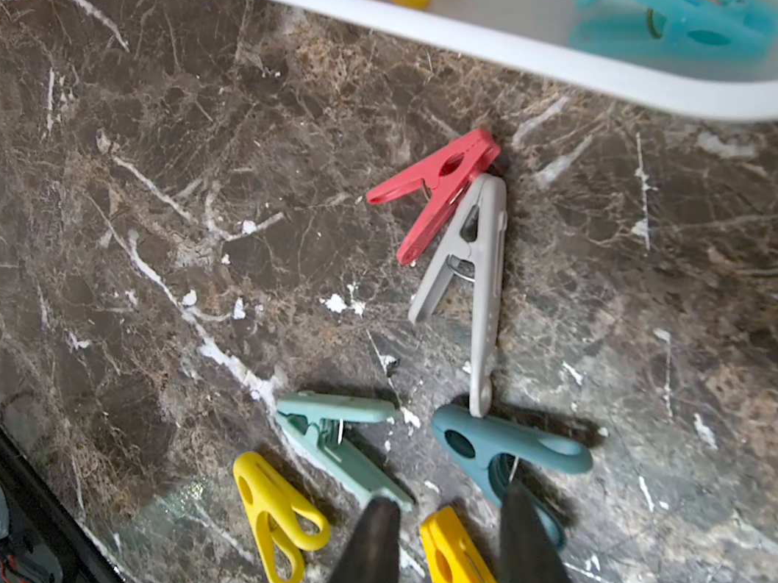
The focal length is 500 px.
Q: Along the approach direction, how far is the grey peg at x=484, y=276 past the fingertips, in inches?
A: 3.3 inches.
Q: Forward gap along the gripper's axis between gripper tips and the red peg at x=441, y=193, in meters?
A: 0.104 meters.
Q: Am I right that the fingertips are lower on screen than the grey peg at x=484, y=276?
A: Yes.
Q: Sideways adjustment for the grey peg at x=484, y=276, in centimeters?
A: 1.2 centimeters to the right.
